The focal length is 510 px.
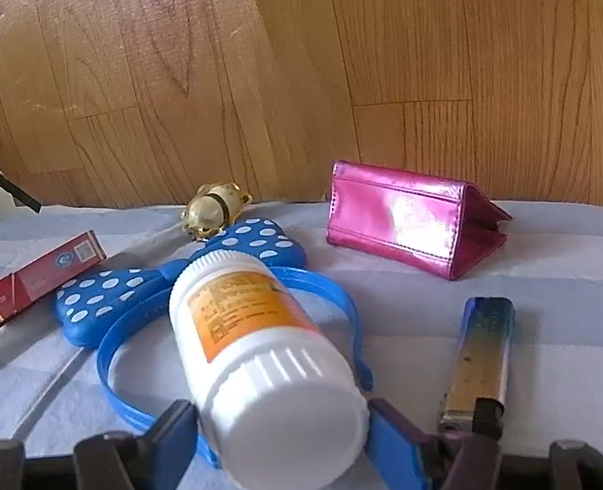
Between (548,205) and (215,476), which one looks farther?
(548,205)

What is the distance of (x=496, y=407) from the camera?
0.526 ft

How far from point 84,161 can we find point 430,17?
0.332 m

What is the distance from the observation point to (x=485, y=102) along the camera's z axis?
0.333 metres

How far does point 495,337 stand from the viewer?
0.195m

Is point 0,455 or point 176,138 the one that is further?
point 176,138

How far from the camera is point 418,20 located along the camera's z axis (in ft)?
1.037

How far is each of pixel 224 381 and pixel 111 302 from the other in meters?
0.159

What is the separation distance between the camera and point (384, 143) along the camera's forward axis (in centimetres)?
37.3

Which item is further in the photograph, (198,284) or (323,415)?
(198,284)

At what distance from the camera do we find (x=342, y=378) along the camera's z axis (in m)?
0.122

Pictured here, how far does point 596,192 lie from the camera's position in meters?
0.332

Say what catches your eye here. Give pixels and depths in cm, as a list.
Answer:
- white pill bottle (267,370): 12.1 cm
- blue headband (136,315): 26.2 cm

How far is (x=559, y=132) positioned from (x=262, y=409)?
307 mm

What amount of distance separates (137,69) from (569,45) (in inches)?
12.86

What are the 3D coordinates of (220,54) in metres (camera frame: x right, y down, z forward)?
(-0.059, -0.143, 0.364)

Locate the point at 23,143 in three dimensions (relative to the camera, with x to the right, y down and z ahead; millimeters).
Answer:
(-287, -112, 472)

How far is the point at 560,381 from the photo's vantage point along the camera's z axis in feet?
0.580
